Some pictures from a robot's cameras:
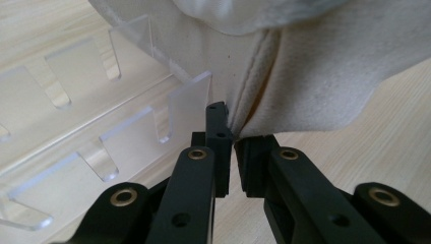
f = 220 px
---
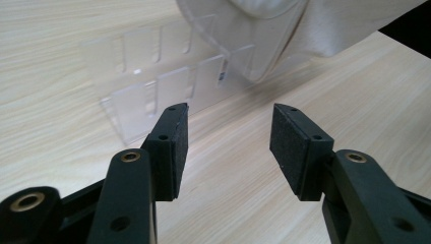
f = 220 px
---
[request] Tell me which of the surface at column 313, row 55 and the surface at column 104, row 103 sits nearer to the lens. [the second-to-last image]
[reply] The surface at column 313, row 55
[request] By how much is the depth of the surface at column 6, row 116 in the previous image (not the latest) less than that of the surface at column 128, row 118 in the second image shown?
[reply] 2 inches
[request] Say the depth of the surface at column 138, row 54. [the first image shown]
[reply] About 7 inches
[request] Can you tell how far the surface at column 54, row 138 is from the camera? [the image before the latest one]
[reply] About 6 inches
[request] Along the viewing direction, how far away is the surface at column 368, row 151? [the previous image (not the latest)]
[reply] About 7 inches
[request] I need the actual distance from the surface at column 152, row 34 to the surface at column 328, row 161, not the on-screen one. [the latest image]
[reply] About 8 inches
